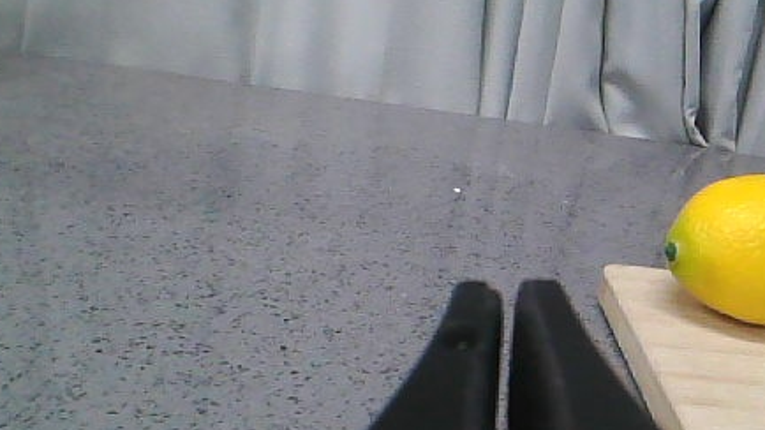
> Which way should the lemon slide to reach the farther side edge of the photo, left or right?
left
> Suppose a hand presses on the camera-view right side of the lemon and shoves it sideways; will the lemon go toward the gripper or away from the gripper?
toward the gripper
